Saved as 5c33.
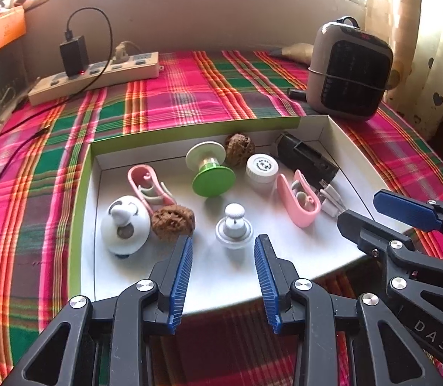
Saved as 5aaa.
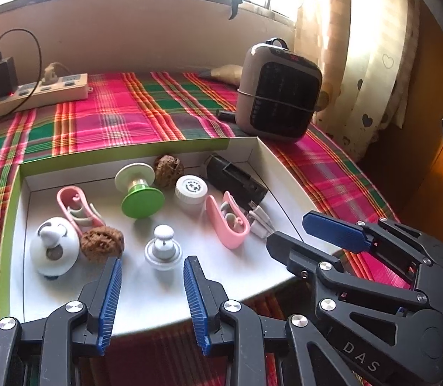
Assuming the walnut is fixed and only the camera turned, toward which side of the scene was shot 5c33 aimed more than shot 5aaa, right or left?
left

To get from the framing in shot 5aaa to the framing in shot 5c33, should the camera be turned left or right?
left

